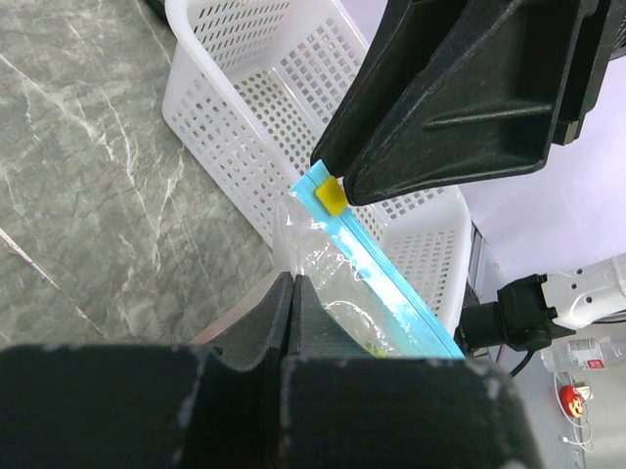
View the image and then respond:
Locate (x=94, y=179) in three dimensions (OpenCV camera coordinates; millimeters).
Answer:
(-154, -41, 270)

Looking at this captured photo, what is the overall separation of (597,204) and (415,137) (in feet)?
2.425

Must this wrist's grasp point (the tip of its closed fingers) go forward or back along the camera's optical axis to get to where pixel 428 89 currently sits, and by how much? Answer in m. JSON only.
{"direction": "back", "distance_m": 0.027}

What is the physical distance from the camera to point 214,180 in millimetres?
335

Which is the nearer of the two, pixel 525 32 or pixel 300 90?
pixel 525 32

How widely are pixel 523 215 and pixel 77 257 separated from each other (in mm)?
767

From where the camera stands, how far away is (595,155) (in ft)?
2.119

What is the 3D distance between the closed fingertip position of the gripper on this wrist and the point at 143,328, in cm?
16.1

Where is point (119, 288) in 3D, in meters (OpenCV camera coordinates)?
(-0.130, 0.035, 0.257)

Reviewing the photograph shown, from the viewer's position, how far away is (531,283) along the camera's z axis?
1.641 feet

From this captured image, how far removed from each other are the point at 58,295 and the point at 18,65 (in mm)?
162

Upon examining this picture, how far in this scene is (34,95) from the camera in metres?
0.260

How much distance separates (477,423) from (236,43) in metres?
0.392

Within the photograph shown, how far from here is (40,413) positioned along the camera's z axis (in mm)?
30

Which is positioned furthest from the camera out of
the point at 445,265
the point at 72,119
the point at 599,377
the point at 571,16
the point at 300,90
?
the point at 599,377

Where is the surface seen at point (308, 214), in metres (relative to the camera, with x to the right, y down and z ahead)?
(-0.001, -0.009, 0.151)

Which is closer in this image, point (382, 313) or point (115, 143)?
point (382, 313)

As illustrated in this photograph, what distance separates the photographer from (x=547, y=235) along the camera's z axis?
0.759m

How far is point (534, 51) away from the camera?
13.1 centimetres

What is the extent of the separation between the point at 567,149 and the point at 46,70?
2.434ft

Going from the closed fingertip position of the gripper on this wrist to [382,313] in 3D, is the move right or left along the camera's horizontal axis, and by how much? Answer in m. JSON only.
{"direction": "right", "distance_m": 0.035}

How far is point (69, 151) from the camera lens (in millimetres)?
264

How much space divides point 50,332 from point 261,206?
0.547 feet

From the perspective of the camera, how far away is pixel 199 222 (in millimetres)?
321

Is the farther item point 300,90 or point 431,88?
point 300,90

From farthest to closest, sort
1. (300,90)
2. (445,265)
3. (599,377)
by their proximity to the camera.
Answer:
1. (599,377)
2. (300,90)
3. (445,265)

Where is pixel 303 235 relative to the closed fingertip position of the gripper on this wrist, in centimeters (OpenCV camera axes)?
(0.3, -1.8, 0.1)
